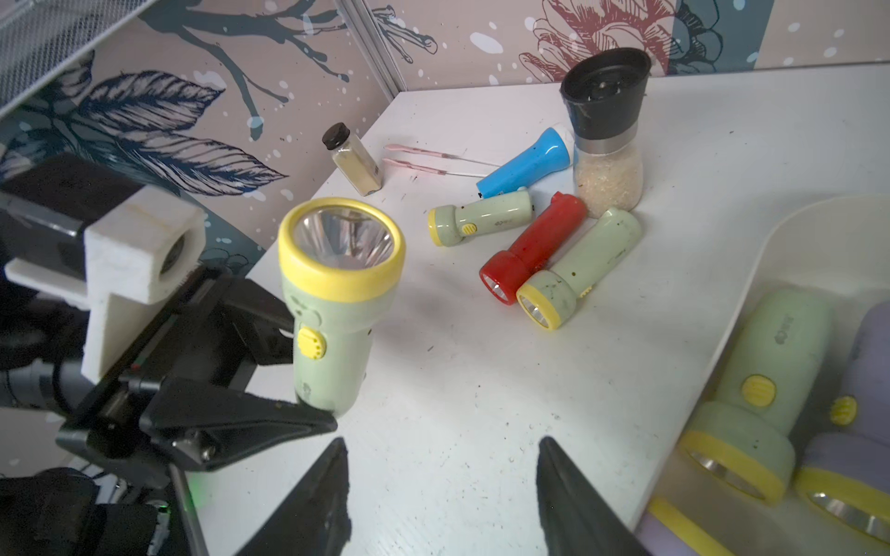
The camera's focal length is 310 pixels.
Question: Scanning the photo from left to right, which object comes up first: the pale green flashlight at <341, 242> or the red flashlight at <511, 267>?
Answer: The pale green flashlight

Question: Starting a slow upward pan at the bottom of the picture, which would a viewer see before the other: the red flashlight at <511, 267> or the spice jar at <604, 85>?
Answer: The red flashlight

Question: Would you be wrong to say the spice jar is in neither the centre nor the right of the picture?
Answer: Yes

Question: Would it be wrong to say the gripper is to the right of the spice jar in the wrist camera image?
Answer: Yes

Question: Which piece, right or left, would the pale green flashlight at <341, 242> land in if the picture were sliced top to bottom at a point between the red flashlight at <511, 267> and the pale green flashlight at <341, 242>?
Answer: Left

Question: Which statement about distance from the camera is false: the spice jar is nearer or the pale green flashlight at <341, 242> is nearer?
Answer: The spice jar is nearer

